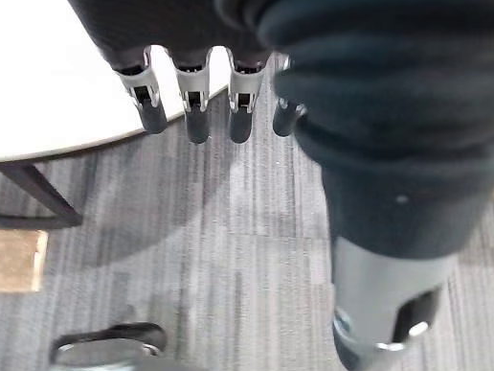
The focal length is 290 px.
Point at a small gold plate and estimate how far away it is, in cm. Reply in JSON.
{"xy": [5, 258], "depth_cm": 57.8}
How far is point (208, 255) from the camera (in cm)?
66.0
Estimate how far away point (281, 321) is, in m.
0.664
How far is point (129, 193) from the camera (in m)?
0.649
